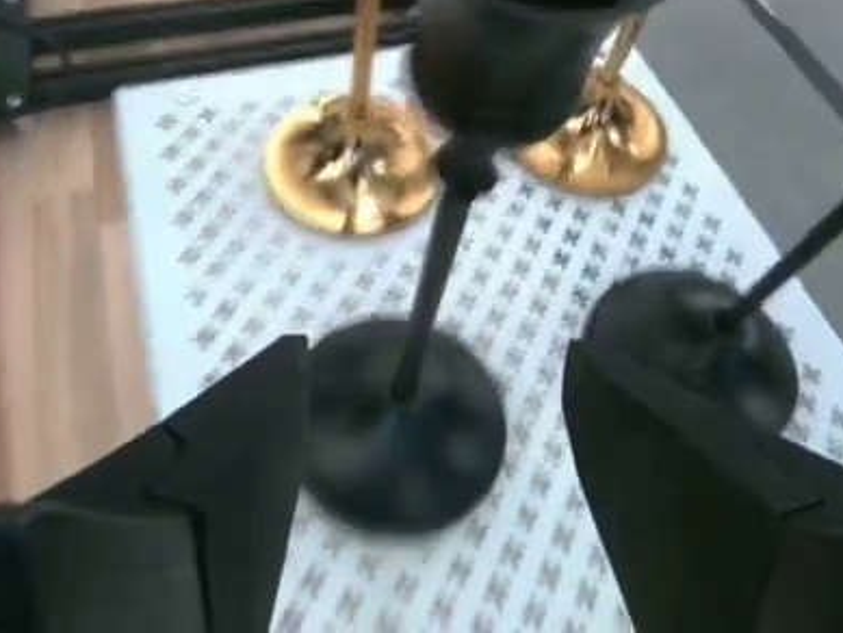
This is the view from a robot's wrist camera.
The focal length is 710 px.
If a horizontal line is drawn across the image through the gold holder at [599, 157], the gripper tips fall below it.
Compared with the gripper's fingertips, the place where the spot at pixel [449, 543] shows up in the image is lower.
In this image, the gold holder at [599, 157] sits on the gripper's right.
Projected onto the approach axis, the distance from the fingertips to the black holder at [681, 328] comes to 10 cm.
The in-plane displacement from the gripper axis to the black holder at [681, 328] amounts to 9 cm to the right and 4 cm down.
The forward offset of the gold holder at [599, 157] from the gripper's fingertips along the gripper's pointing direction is 17 cm.
